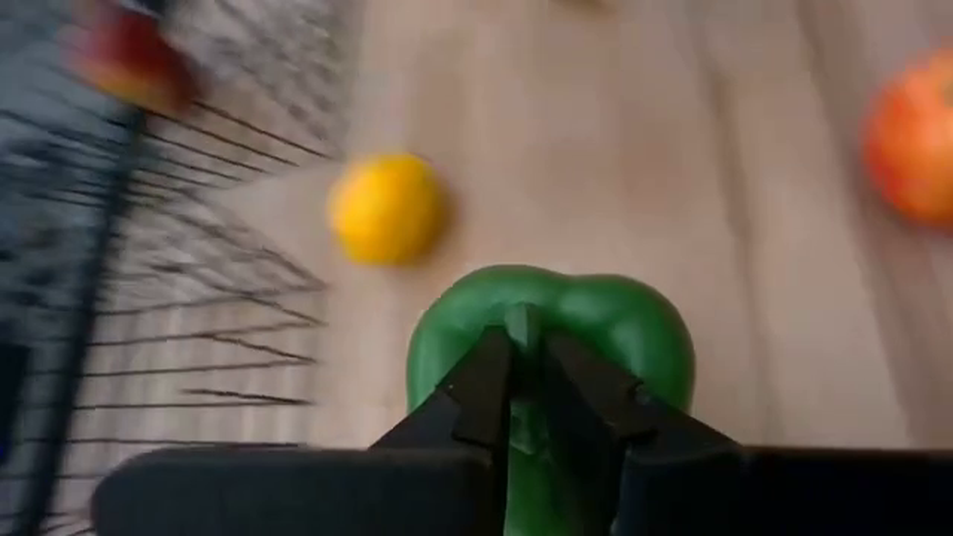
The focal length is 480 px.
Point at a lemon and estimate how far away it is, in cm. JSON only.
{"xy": [384, 201], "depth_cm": 26.4}
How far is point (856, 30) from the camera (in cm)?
23.5
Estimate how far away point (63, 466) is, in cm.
37.7
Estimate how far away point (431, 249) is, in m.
0.299
